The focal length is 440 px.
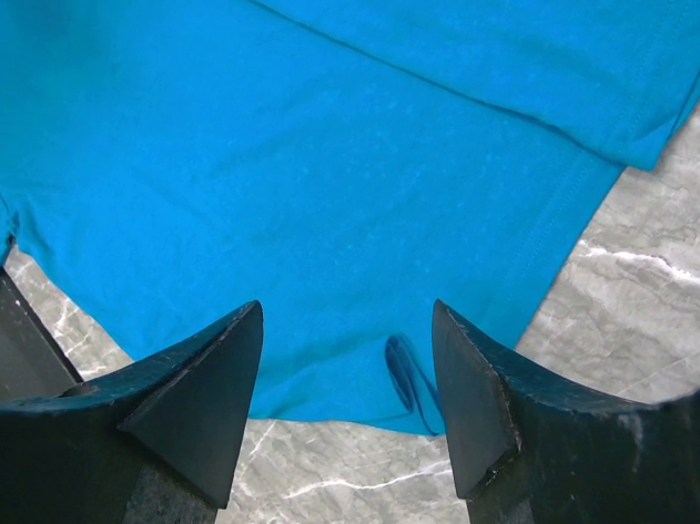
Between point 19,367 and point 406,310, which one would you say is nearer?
point 406,310

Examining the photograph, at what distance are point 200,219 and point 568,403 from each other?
0.270 m

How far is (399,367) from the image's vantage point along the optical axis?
237 millimetres

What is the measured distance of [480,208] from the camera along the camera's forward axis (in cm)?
22.1

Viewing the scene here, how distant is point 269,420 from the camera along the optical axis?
27.6 centimetres

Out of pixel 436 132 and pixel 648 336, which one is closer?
pixel 648 336

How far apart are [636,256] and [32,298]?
17.16 inches

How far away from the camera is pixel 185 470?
8.6 cm

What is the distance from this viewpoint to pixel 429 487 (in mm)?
235

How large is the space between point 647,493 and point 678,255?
0.190m

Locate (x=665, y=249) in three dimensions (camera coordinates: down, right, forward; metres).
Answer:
(-0.005, 0.142, 0.191)

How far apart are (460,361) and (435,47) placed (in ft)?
0.613

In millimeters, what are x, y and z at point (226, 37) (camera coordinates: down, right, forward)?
(-146, -80, 282)

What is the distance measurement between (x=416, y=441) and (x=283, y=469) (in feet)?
0.297

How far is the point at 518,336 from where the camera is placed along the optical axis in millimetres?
215

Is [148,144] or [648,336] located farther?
[148,144]

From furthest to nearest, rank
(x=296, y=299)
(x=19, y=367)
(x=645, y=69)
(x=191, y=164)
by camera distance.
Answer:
(x=19, y=367), (x=191, y=164), (x=296, y=299), (x=645, y=69)

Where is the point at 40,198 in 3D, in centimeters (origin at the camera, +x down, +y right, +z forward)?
(-5.2, -25.4, 36.0)

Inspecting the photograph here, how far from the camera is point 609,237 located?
0.199 metres

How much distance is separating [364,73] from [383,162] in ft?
0.172

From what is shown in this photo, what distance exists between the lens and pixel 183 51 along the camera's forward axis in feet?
0.974

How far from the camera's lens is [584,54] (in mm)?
200

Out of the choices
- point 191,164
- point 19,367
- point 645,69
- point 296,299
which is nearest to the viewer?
point 645,69
